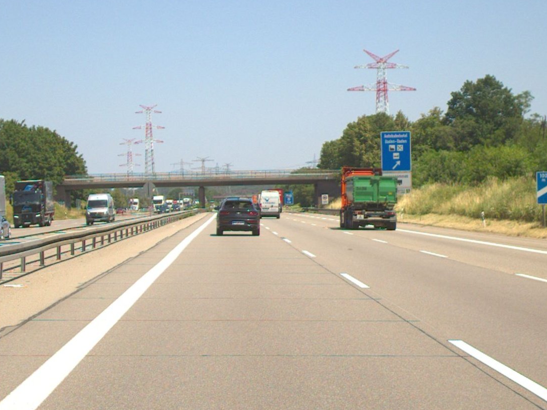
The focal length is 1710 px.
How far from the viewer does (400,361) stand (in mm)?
16202

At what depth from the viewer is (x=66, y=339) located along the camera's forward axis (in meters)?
18.8

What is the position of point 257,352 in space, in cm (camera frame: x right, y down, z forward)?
(-16, 147, 1713)

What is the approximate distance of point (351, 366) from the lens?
15768mm

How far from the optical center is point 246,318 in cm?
2192

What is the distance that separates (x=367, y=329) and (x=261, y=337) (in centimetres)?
154

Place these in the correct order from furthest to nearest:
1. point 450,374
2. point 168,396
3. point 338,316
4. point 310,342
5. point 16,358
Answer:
1. point 338,316
2. point 310,342
3. point 16,358
4. point 450,374
5. point 168,396

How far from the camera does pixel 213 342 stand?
59.4 feet

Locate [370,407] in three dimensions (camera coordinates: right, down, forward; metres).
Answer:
(0.71, 1.49, 12.66)

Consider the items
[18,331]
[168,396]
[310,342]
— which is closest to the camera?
[168,396]

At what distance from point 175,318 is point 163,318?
0.52ft

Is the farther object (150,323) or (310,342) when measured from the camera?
(150,323)

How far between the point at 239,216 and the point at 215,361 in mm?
60495

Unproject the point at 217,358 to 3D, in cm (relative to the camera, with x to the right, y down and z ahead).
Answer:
(-54, 148, 1651)

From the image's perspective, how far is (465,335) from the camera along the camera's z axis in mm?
19369

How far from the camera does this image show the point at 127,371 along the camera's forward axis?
597 inches

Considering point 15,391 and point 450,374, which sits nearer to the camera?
point 15,391

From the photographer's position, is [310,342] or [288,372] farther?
[310,342]

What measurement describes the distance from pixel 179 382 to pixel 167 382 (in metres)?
0.11

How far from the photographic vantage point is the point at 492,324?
2117 cm

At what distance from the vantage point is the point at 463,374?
49.2ft

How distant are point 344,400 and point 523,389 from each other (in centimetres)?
166

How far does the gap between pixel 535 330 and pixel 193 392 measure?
7414 mm
